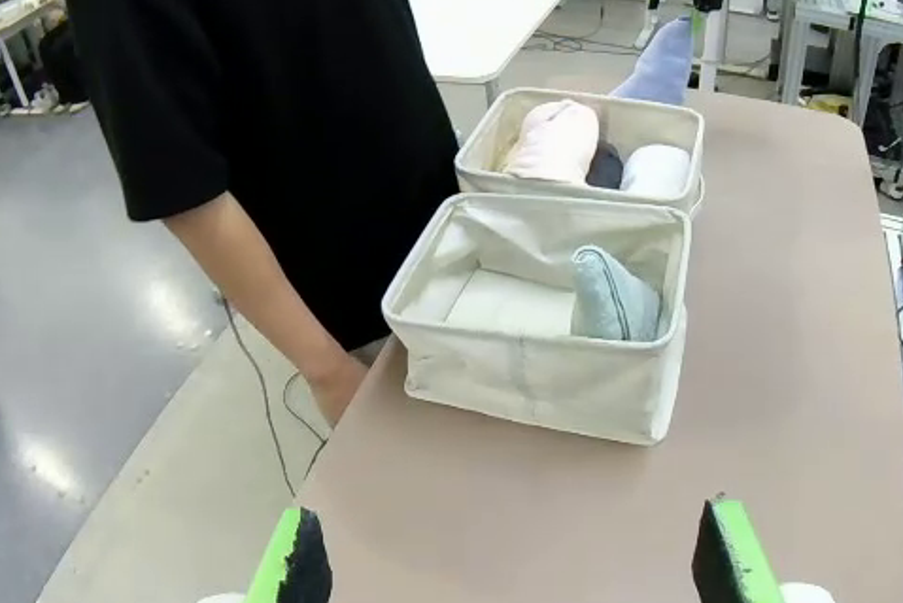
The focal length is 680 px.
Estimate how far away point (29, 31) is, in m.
3.540
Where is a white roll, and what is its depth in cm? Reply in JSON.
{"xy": [658, 171], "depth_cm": 83.9}
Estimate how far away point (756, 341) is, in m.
0.747
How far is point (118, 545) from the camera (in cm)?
156.8
